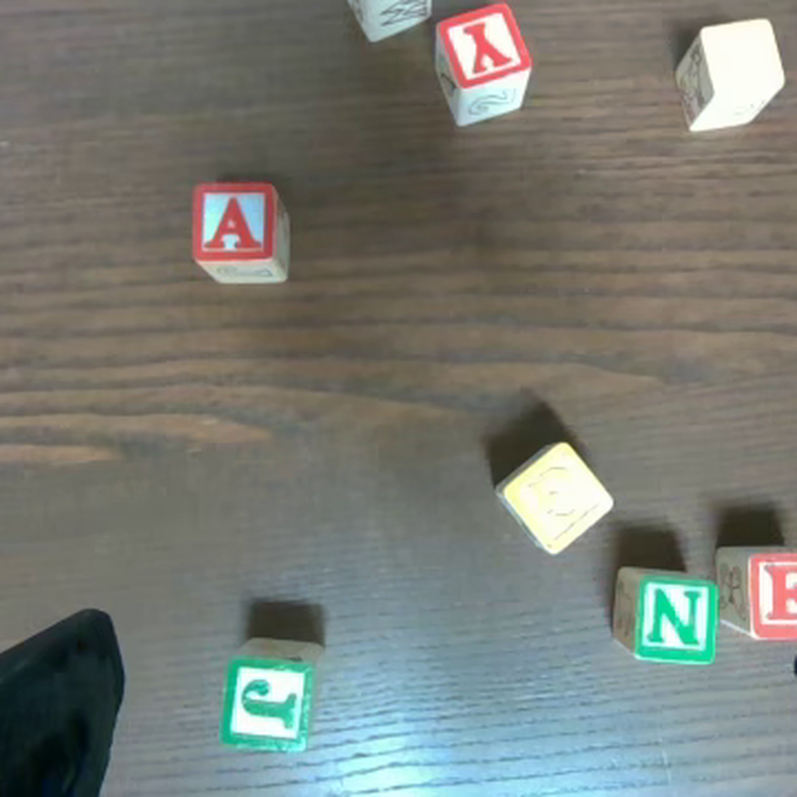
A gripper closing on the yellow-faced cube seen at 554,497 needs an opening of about 3.1 cm.
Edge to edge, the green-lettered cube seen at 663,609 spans 3.7 cm.
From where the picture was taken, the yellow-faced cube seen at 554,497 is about 26.0 cm away.
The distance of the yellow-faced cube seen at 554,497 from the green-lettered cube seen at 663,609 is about 5.6 cm.
